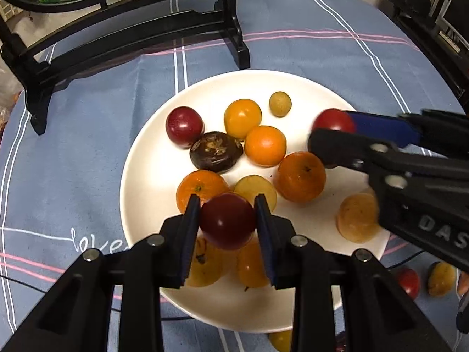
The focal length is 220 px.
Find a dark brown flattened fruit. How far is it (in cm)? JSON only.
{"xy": [216, 151], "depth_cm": 18.8}
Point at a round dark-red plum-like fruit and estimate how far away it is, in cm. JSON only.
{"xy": [227, 221], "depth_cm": 10.4}
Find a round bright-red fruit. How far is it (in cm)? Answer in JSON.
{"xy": [334, 122], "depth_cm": 12.1}
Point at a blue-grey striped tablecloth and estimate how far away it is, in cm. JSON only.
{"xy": [333, 25], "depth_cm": 32.0}
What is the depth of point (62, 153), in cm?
22.6
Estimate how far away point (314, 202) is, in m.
0.188
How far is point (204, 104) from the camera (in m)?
0.232
